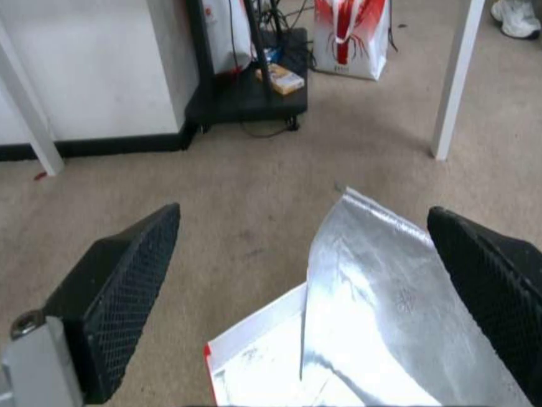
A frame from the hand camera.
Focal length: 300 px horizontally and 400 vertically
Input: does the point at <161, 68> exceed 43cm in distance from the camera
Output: yes
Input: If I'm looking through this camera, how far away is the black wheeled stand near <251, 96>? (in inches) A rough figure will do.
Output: Its depth is about 41in.
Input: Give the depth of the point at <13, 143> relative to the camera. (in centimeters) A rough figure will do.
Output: It's 105cm away.
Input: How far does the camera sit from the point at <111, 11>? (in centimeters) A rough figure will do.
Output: Close to 81cm.
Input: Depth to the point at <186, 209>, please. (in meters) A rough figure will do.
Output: Approximately 0.81m.
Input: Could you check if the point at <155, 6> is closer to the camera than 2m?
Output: yes
